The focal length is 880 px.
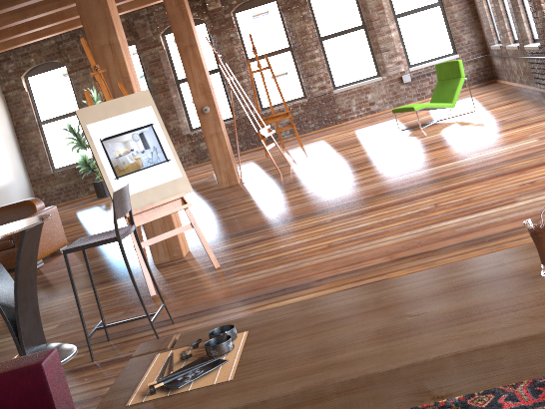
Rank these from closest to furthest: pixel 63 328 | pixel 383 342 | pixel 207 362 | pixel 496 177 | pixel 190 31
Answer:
pixel 383 342 → pixel 207 362 → pixel 63 328 → pixel 496 177 → pixel 190 31

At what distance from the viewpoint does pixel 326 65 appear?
17.0 meters

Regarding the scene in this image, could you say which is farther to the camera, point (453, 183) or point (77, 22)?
point (77, 22)

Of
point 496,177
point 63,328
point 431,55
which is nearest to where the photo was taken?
point 63,328

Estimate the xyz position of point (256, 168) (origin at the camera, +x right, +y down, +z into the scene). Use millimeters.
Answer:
(-261, -577, 13963)

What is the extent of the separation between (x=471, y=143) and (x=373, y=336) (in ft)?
24.6

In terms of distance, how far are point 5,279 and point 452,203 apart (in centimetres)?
348

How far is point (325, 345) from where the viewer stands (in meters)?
2.86

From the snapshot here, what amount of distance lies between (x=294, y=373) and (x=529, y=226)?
2.89 ft

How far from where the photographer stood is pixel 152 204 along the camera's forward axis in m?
7.14

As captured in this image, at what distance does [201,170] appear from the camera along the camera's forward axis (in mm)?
16403

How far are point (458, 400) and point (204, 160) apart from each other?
14.1m

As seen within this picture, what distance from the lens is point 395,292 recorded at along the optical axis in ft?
10.5

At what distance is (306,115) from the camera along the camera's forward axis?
17.1 m

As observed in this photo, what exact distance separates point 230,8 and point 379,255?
453 inches

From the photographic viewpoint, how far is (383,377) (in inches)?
99.3

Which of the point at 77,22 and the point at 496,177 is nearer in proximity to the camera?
the point at 496,177

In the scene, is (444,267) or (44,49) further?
(44,49)

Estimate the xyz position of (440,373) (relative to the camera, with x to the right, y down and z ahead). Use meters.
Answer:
(0.46, 0.46, 2.51)

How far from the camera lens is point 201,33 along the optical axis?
17.1m

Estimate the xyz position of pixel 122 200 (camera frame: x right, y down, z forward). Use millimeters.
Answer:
(-948, -28, 5568)

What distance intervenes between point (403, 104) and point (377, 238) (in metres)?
10.6

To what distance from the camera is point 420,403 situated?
2.53 metres
